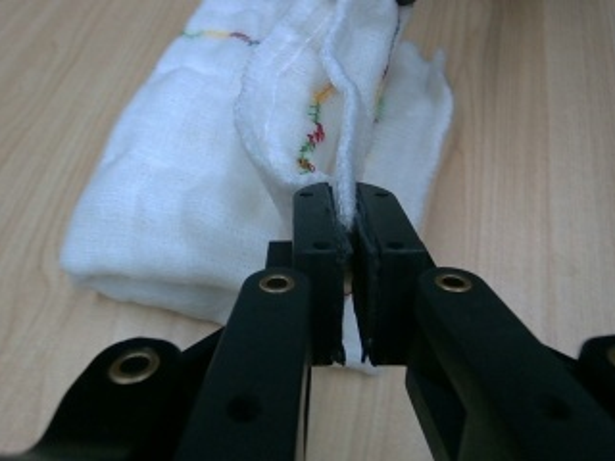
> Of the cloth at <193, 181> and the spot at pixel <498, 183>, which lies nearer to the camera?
cloth at <193, 181>
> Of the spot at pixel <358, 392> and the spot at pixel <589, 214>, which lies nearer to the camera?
spot at pixel <358, 392>
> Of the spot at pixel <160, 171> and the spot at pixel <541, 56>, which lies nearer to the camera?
spot at pixel <160, 171>
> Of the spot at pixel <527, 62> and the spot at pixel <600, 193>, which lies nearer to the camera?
spot at pixel <600, 193>
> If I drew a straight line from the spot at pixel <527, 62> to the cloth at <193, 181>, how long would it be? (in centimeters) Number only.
17.4
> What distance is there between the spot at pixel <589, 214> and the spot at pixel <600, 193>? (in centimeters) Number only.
1.2
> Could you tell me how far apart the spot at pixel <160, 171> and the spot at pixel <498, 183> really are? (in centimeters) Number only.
13.4
